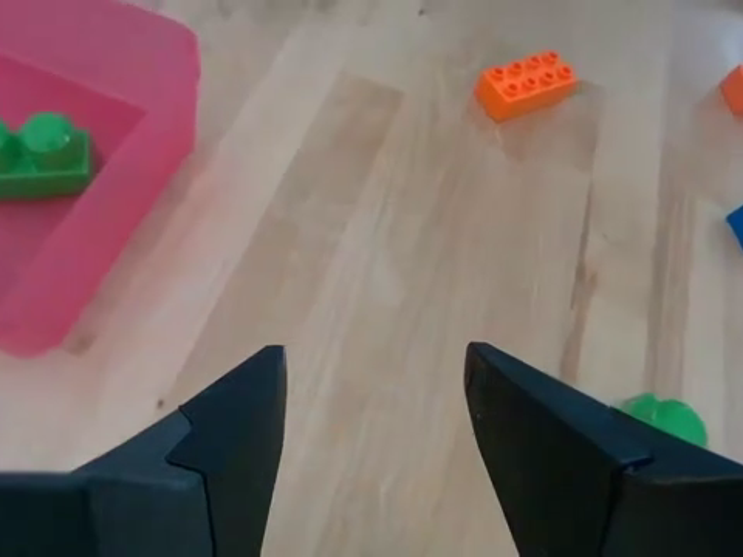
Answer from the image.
If the robot shifts sideways to the camera's left, does it go away from or toward the small green studded brick at x=27, y=164? Return JSON.
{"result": "toward"}
Which edge of the photo, left or right, is the orange block at x=522, y=85 farther from? Return JSON.
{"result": "left"}
If the wrist camera were rolled a full turn about its viewing axis before the shot, which side of the orange block at x=522, y=85 would the small green studded brick at x=27, y=164 appear on, left or right? Return JSON.
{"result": "left"}
